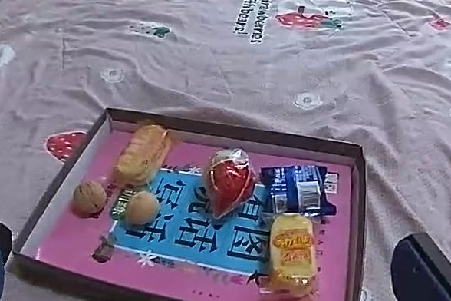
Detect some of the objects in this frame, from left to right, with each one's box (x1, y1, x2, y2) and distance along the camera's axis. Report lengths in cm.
yellow packaged snack: [113, 124, 172, 187]; 50.9 cm
red wrapped snack: [202, 149, 257, 218]; 44.0 cm
blue snack packet: [261, 165, 337, 218]; 45.0 cm
yellow packaged snack: [268, 214, 317, 298]; 38.2 cm

